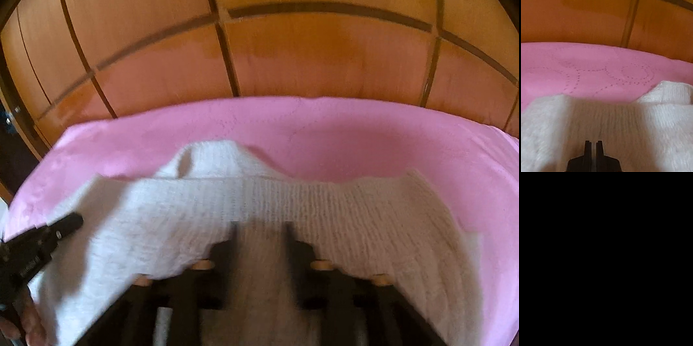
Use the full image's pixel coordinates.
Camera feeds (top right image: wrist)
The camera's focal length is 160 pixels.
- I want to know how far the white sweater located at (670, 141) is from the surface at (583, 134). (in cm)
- approx. 8.7 cm
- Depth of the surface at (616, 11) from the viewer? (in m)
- approx. 0.332 m
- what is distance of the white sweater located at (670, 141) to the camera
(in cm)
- approx. 14.2 cm
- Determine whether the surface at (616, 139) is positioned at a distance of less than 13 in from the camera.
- yes
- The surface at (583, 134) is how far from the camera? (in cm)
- approx. 13.6 cm
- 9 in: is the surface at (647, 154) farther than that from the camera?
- no
